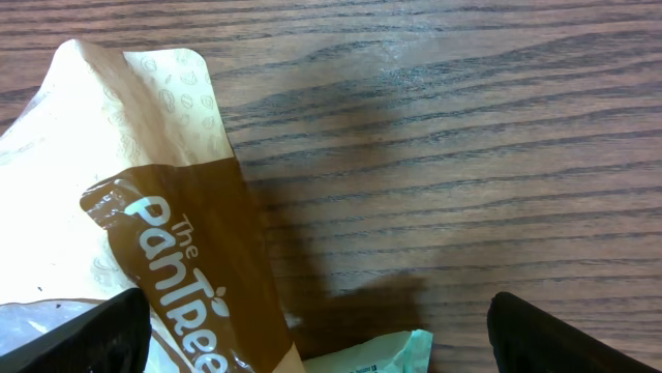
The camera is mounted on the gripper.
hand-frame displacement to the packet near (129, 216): Left by 0.052 m; up by 0.027 m; forward by 0.005 m
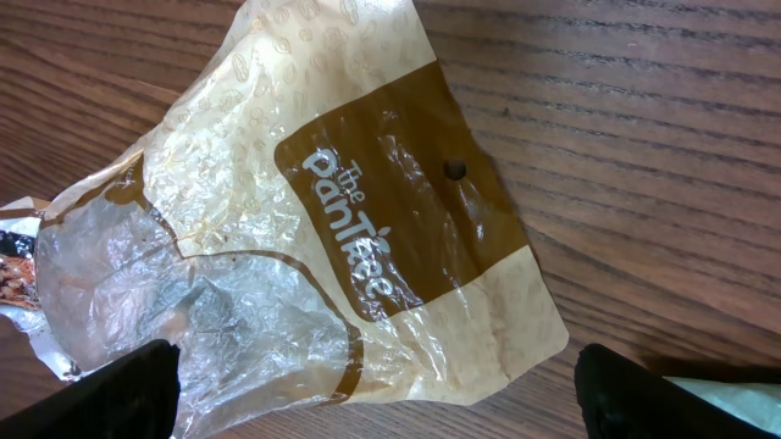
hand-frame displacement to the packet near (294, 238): Left by 0.033 m; up by 0.007 m; forward by 0.051 m
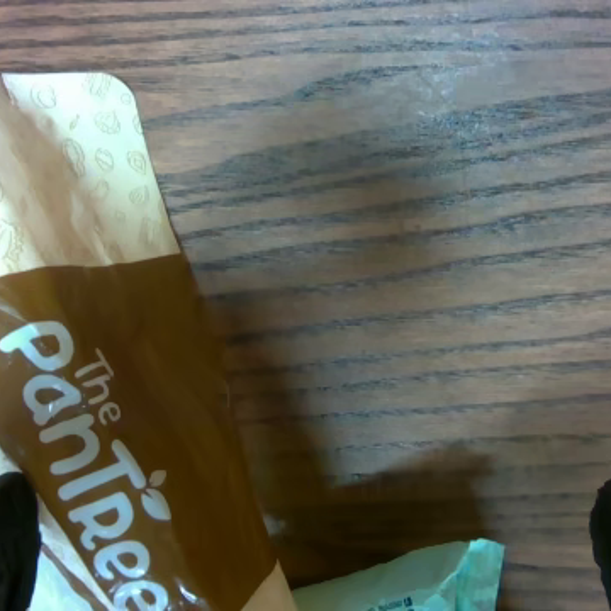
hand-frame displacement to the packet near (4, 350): Left by 0.053 m; up by 0.027 m; forward by 0.007 m
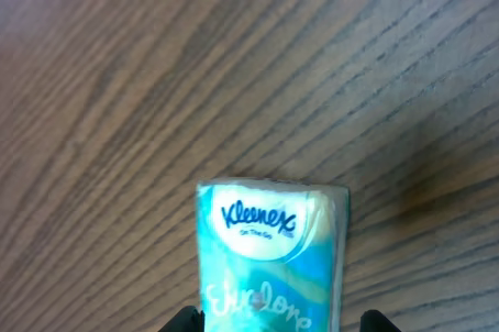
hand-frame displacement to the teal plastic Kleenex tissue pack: Left by 0.007 m; up by 0.015 m; forward by 0.030 m
